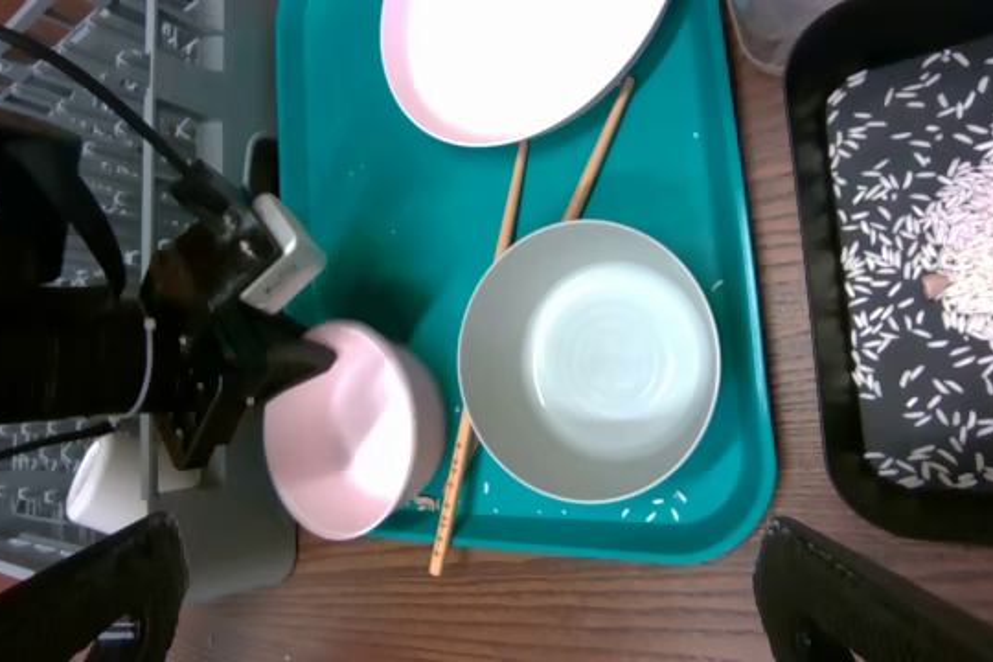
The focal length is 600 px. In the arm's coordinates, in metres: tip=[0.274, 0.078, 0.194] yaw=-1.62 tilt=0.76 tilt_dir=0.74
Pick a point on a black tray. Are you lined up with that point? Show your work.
Black tray: pixel (870, 34)
Spot straight below the gripper: (724, 439)
Error right in the picture ≈ 0.058 m
Error up in the picture ≈ 0.154 m
Picture right, in the arm's axes = (cos(yaw), sin(yaw)) = (cos(-1.62), sin(-1.62)) = (-0.049, -0.999)
Picture up, in the arm's axes = (-sin(yaw), cos(yaw)) = (0.999, -0.049)
Move = error right × picture right + error up × picture up = 0.058 × (-0.049, -0.999) + 0.154 × (0.999, -0.049) = (0.151, -0.065) m
Goal = tip + move = (0.274, 0.078) + (0.151, -0.065) = (0.425, 0.013) m
Length of the move = √(0.151² + (-0.065)²) = 0.164 m
Lined up (within 0.02 m)? 0.164 ≥ 0.02, so no
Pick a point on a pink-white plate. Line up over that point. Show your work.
Pink-white plate: pixel (499, 65)
Spot straight below the gripper: (724, 439)
Error right in the picture ≈ -0.115 m
Error up in the picture ≈ 0.202 m
Picture right, in the arm's axes = (cos(yaw), sin(yaw)) = (cos(-1.62), sin(-1.62)) = (-0.049, -0.999)
Picture up, in the arm's axes = (-sin(yaw), cos(yaw)) = (0.999, -0.049)
Move = error right × picture right + error up × picture up = -0.115 × (-0.049, -0.999) + 0.202 × (0.999, -0.049) = (0.207, 0.105) m
Goal = tip + move = (0.274, 0.078) + (0.207, 0.105) = (0.481, 0.183) m
Length of the move = √(0.207² + 0.105²) = 0.232 m
Already lined up (within 0.02 m)? 0.232 ≥ 0.02, so no
